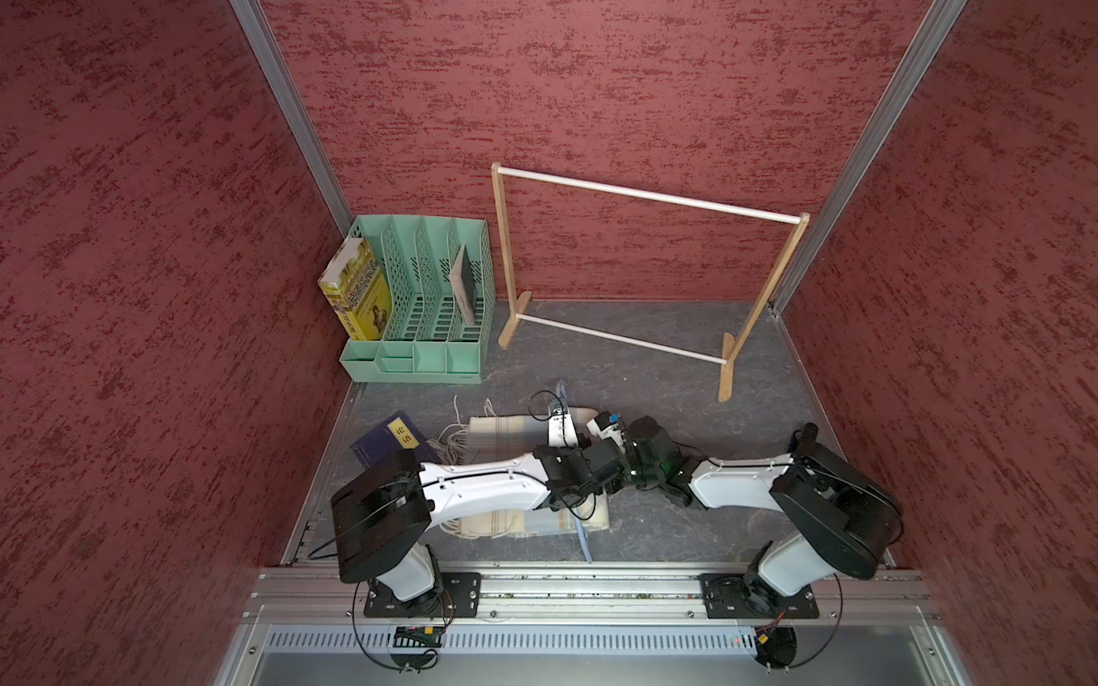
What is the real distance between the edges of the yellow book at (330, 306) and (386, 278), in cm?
17.0
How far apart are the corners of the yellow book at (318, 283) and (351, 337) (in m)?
0.157
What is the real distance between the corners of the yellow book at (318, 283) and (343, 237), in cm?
14.5
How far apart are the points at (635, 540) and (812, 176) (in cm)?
90.9
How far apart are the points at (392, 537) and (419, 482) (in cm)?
6.0
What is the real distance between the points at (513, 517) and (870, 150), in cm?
108.1
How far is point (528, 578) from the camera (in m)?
0.789
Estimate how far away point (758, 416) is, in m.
1.005
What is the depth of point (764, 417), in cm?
100.5
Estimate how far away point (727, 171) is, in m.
0.957
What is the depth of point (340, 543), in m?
0.448
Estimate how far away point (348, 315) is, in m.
0.957
